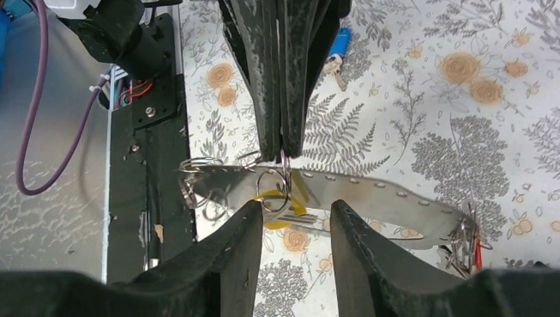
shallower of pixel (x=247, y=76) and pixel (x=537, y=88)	pixel (x=247, y=76)
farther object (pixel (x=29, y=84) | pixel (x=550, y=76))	pixel (x=29, y=84)
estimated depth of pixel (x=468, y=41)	40.3 centimeters
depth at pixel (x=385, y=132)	39.7 centimeters
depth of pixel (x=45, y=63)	40.6 centimeters
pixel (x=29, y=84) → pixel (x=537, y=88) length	76.6 centimeters
